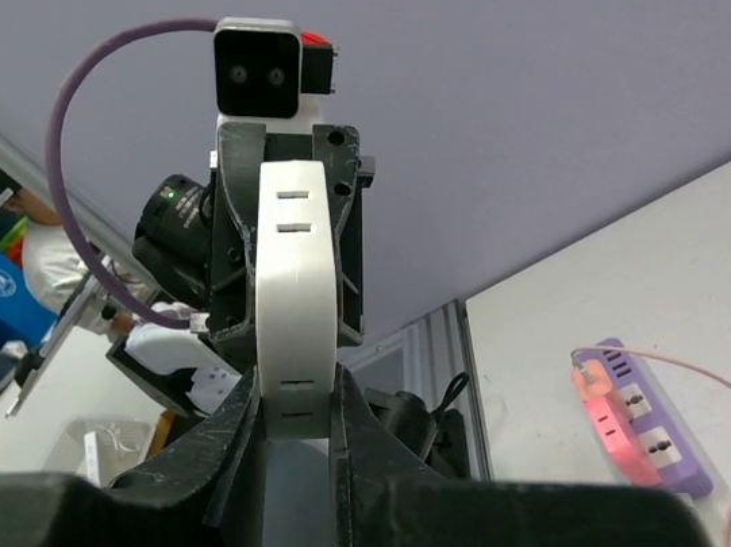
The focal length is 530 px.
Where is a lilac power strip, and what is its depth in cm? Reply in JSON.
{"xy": [656, 426], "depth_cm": 43.0}
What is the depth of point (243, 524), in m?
0.093
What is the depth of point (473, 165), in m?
0.636
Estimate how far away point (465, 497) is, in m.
0.033
